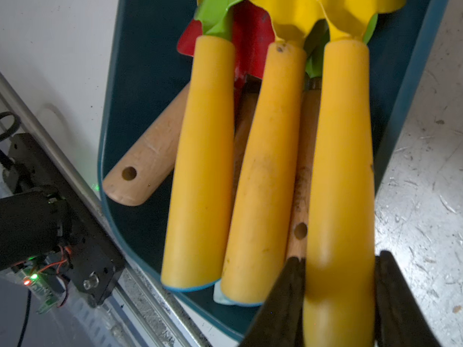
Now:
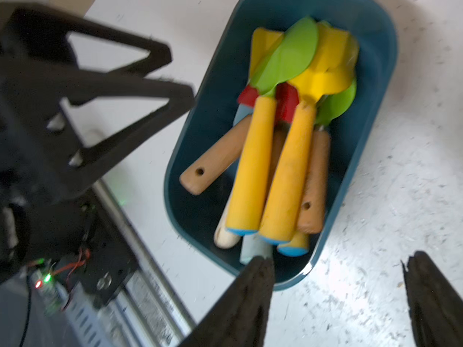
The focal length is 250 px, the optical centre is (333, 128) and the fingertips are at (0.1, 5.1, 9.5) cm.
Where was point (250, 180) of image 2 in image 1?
[193, 200]
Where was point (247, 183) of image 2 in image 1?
[187, 206]
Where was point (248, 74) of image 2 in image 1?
out of view
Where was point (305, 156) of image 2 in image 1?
[290, 143]
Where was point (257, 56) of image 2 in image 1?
out of view
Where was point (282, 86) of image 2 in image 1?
[244, 10]
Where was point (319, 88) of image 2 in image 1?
[308, 9]
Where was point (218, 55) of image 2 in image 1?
out of view
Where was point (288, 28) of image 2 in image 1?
out of view
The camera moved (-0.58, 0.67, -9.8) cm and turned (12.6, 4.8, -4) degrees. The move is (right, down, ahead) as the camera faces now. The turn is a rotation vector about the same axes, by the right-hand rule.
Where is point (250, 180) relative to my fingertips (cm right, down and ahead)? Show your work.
Same point in image 1: (193, 200)
Lens distortion: small
Without the rotation = (193, 200) rotated by (-12.6, -4.8, 4) degrees = (141, 258)
Shift in x = 141 − 250 = -109 px
Pixels from centre = 141 − 333 = -192 px
Depth = (focal length × move right − pixels from centre × move ahead) ÷ shift = (250 × (-0.58) − (-192) × (-9.8)) ÷ (-109) = (-145 − 1881.6) ÷ (-109) = -2026.6 ÷ (-109) = 18.6 cm
Right of the camera ≈ -6.2 cm
Down from the camera ≈ 3.6 cm
From the fingertips = (right, down, depth) − fingertips = (-6.2, 3.6, 18.6) − (0.1, 5.1, 9.5) = (-6.3, -1.5, 9.1) cm
Between the fingers? no
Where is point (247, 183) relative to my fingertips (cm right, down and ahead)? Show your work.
Same point in image 1: (187, 206)
Lens distortion: small
Without the rotation = (187, 206) rotated by (-12.6, -4.8, 4) degrees = (132, 266)
Shift in x = 132 − 247 = -115 px
Pixels from centre = 132 − 333 = -201 px
Depth = (focal length × move right − pixels from centre × move ahead) ÷ shift = (250 × (-0.58) − (-201) × (-9.8)) ÷ (-115) = (-145 − 1969.8) ÷ (-115) = -2114.8 ÷ (-115) = 18.4 cm
Right of the camera ≈ -6.4 cm
Down from the camera ≈ 3.8 cm
From the fingertips = (right, down, depth) − fingertips = (-6.4, 3.8, 18.4) − (0.1, 5.1, 9.5) = (-6.5, -1.3, 8.9) cm
Between the fingers? no
